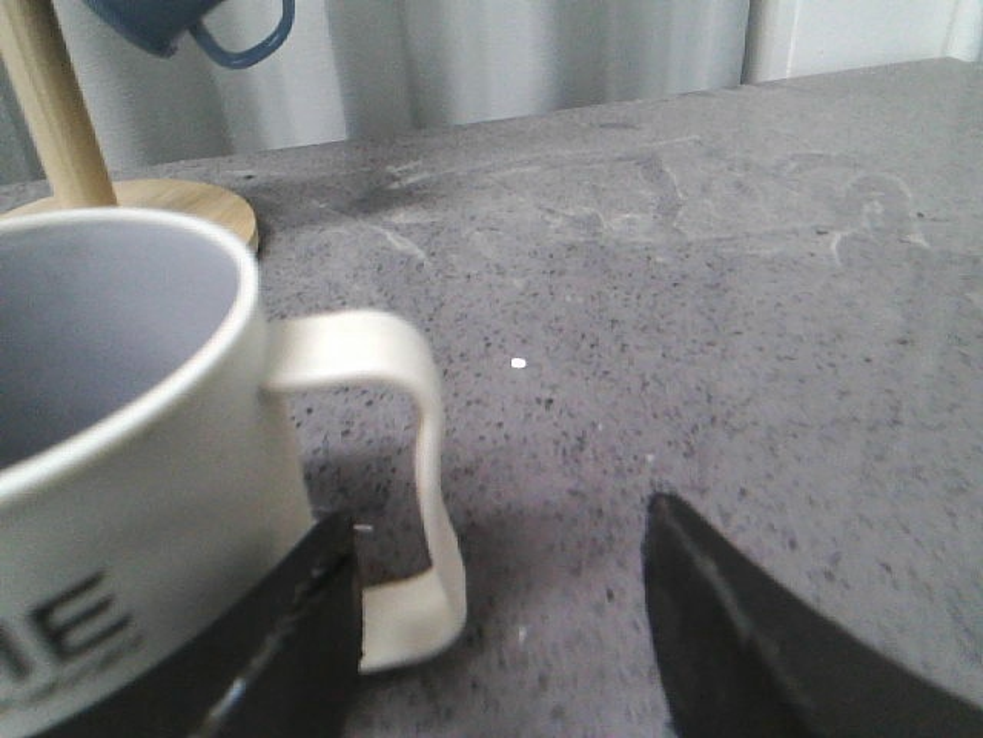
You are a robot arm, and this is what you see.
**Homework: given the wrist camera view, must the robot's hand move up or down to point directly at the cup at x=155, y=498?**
Up

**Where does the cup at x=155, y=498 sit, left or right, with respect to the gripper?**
Left

